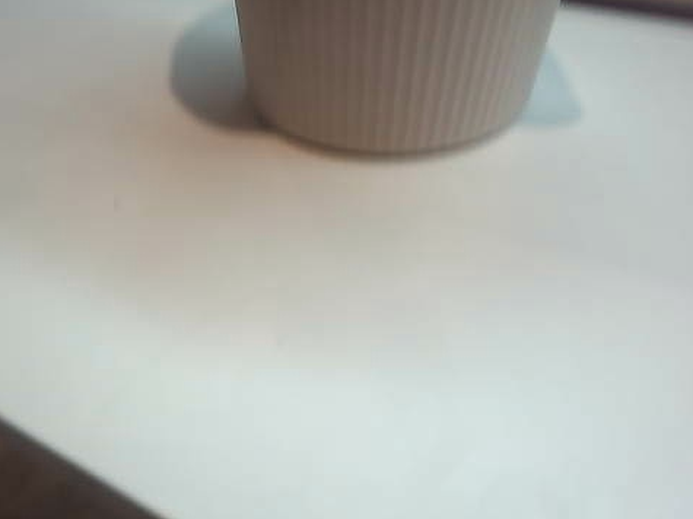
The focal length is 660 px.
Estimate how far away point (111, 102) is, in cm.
48.4
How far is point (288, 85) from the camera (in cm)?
39.1
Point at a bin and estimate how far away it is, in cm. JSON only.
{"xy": [400, 64], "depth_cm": 35.5}
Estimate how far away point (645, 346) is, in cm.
28.3
